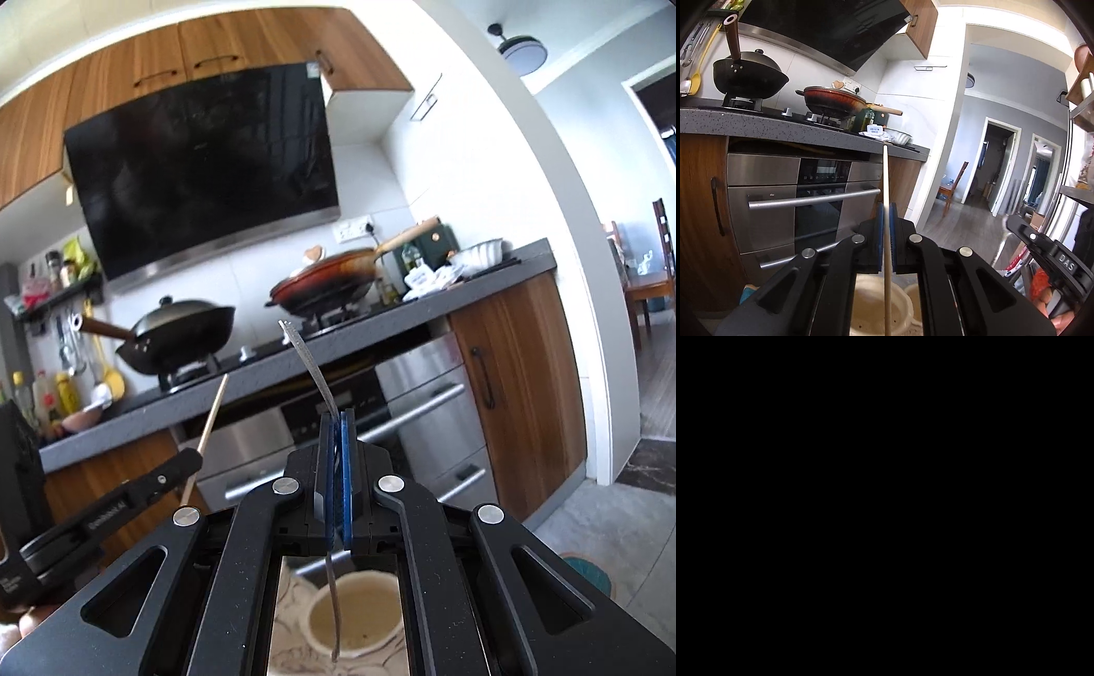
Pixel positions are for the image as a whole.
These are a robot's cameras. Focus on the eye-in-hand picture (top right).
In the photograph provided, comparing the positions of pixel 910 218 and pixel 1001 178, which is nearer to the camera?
pixel 910 218

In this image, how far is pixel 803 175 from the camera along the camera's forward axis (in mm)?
402

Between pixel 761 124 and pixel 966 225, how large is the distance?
256.6 cm

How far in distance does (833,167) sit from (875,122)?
0.697 meters

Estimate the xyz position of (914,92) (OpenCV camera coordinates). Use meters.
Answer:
(0.223, -0.588, 1.101)

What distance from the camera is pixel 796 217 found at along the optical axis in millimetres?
415

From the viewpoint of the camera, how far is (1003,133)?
334.9 centimetres

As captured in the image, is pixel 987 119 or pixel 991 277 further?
pixel 987 119

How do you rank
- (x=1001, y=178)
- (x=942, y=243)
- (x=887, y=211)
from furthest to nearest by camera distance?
(x=1001, y=178)
(x=942, y=243)
(x=887, y=211)

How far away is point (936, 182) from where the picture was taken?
112.4cm

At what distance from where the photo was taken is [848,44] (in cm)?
73.8

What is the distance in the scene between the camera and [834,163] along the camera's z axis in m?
0.481

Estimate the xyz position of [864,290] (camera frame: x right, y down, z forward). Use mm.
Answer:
(-23, 135, 140)

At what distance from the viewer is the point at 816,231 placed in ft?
1.644

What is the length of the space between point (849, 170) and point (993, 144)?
15.431 ft

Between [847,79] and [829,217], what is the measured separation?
0.952 metres

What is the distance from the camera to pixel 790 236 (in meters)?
0.410
